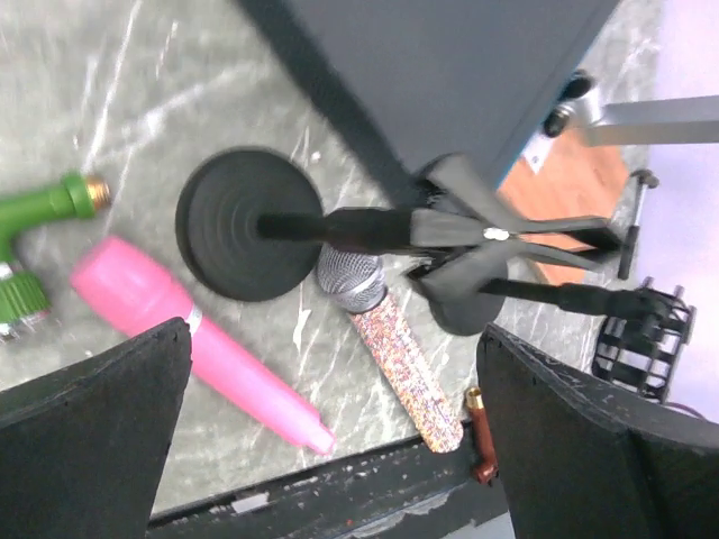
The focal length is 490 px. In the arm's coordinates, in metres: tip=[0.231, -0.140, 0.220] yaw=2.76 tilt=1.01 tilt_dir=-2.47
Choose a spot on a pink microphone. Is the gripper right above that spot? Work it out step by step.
Pink microphone: pixel (132, 291)
Spot straight below the gripper: (166, 287)
Offset right in the image ≈ -0.019 m
Offset up in the image ≈ -0.001 m
Image right, in the arm's axes = (cos(yaw), sin(yaw)) = (cos(2.76), sin(2.76)) = (-0.928, 0.372)
Image up, in the arm's axes = (-sin(yaw), cos(yaw)) = (-0.372, -0.928)
Move = offset right × image right + offset up × image up = -0.019 × (-0.928, 0.372) + (-0.001) × (-0.372, -0.928) = (0.018, -0.006) m
Target = tip + move = (0.231, -0.140) + (0.018, -0.006) = (0.249, -0.146) m
Distance to move = √(0.018² + (-0.006)²) = 0.019 m
Lined up (within 0.02 m)? 0.019 < 0.02, so yes
